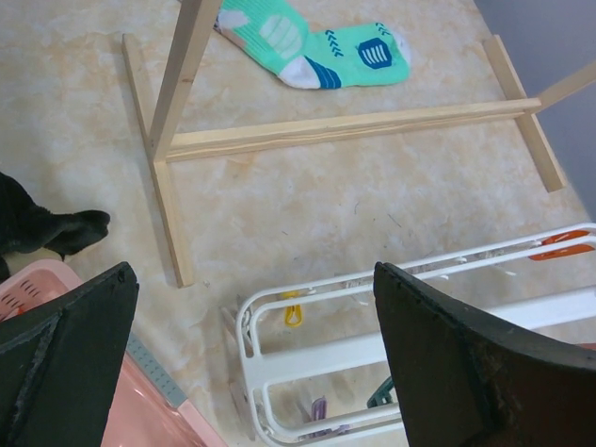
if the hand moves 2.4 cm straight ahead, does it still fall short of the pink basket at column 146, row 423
No.
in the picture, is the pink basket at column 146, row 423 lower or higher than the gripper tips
Lower.
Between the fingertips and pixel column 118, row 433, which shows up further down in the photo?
Pixel column 118, row 433.
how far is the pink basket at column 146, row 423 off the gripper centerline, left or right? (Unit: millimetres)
94 to the left
